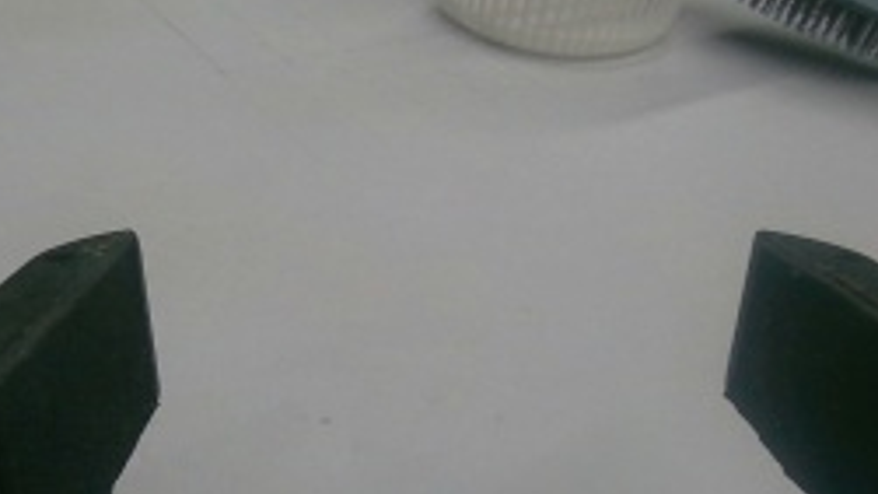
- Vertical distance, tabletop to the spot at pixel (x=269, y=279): 0.0 centimetres
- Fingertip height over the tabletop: 7.2 centimetres
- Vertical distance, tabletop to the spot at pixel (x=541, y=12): 2.3 centimetres
